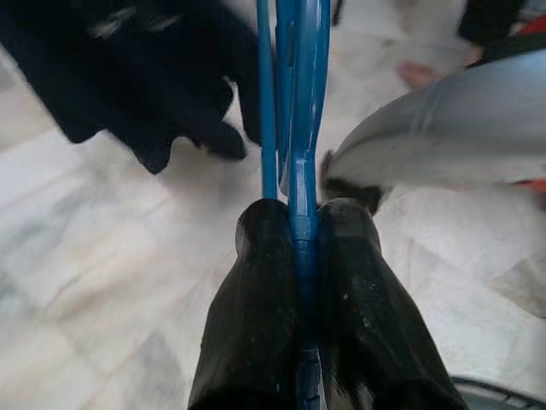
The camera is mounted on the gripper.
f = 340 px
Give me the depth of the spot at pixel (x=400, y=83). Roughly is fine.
873 millimeters
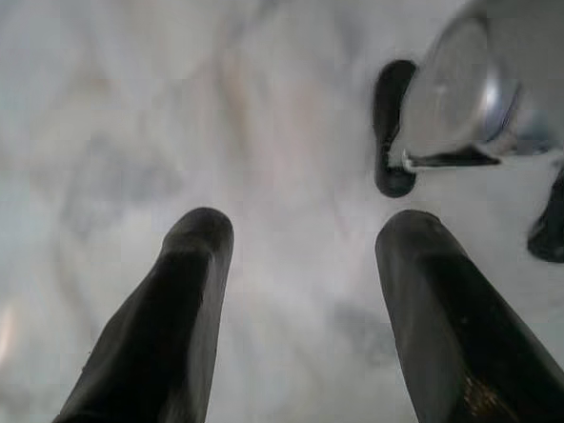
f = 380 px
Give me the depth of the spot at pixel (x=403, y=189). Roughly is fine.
579 millimeters
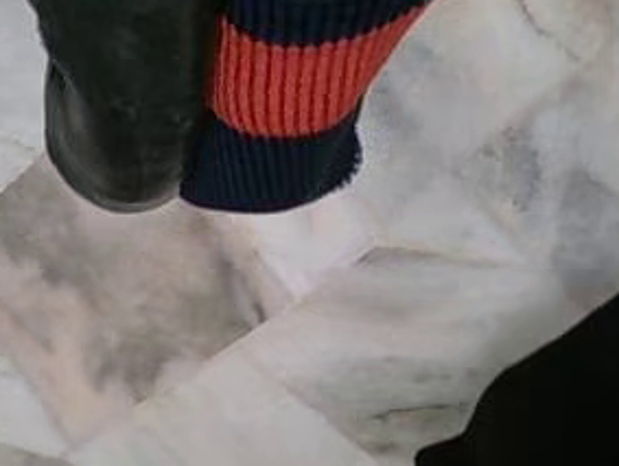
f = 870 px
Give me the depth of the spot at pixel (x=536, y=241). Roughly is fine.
918 millimeters
